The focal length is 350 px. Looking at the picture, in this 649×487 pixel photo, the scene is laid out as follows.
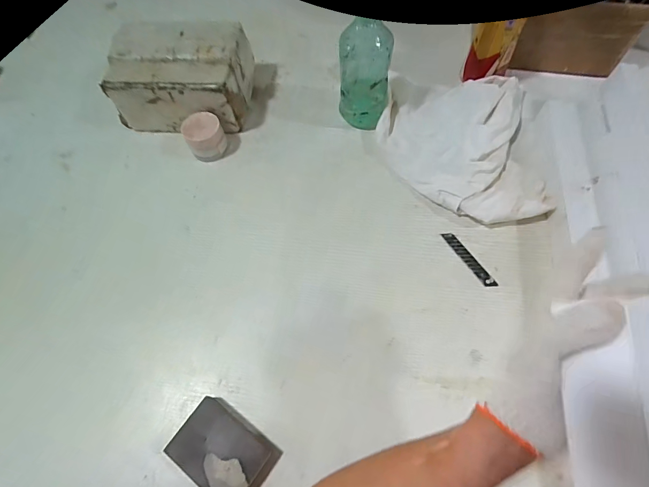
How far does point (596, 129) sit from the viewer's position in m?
0.526

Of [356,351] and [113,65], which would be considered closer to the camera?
[356,351]

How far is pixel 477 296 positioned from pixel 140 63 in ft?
2.067

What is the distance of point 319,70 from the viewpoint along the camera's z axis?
2.257 feet

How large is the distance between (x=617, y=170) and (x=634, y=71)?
0.580 feet

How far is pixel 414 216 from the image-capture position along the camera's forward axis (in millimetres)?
529

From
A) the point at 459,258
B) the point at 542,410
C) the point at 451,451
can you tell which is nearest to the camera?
the point at 542,410

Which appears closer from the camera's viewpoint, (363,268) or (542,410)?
(542,410)

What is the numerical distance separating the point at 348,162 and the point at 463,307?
0.294 meters

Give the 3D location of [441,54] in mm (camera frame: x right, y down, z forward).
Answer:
(235, -379, 702)

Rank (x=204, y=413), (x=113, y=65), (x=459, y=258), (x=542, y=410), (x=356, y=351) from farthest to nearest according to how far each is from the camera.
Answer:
(x=113, y=65)
(x=459, y=258)
(x=356, y=351)
(x=204, y=413)
(x=542, y=410)

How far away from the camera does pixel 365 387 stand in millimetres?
429

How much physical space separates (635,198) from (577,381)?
351 millimetres

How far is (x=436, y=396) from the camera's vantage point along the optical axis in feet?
1.393

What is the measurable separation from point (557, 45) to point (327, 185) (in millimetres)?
485

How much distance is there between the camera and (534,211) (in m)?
0.495

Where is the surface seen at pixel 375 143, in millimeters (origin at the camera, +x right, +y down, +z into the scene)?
(86, -168, 589)

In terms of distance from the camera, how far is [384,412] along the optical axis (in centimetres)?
41.4

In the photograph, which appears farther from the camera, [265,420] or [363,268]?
[363,268]

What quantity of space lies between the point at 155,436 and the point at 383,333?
1.003 ft

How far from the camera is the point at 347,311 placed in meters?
0.482

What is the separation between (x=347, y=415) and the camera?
416 mm

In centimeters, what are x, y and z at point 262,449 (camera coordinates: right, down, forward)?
(-6.8, 22.6, 38.5)
